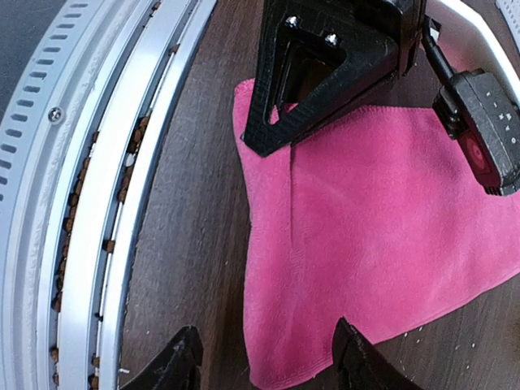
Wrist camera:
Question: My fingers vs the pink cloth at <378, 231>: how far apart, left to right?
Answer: right: 6.7 centimeters

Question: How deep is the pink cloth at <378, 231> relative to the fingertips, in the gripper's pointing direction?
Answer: approximately 7.0 centimeters

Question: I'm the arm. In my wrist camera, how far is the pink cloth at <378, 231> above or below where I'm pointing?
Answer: up: 0.4 centimeters

